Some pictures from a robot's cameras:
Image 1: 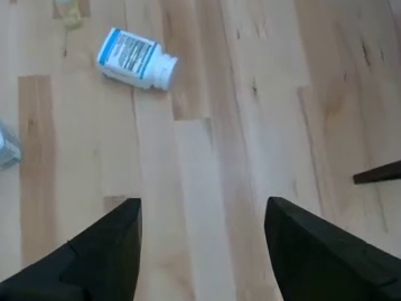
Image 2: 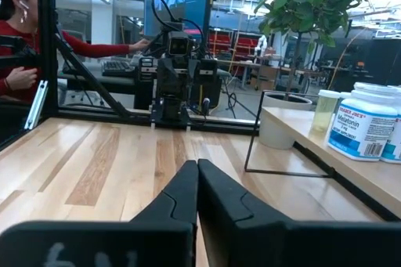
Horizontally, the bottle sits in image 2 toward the right.
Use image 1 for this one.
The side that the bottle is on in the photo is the left.
